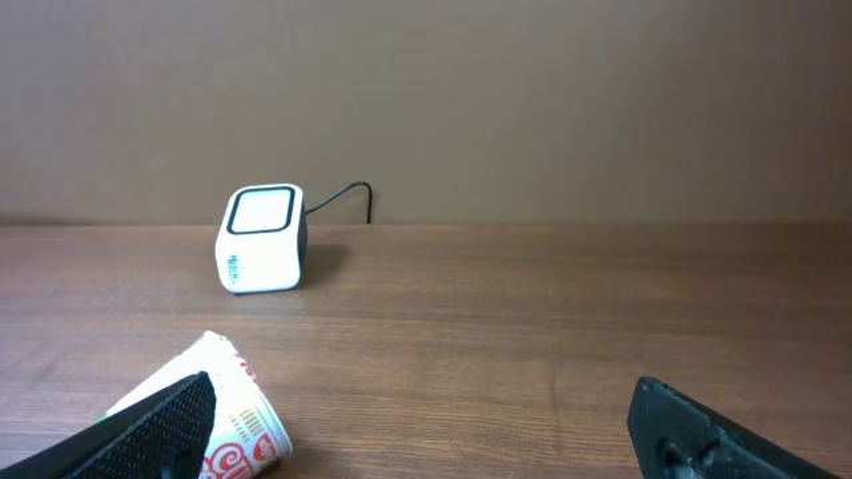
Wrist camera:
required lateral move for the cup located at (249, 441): left
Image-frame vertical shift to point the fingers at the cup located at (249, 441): down
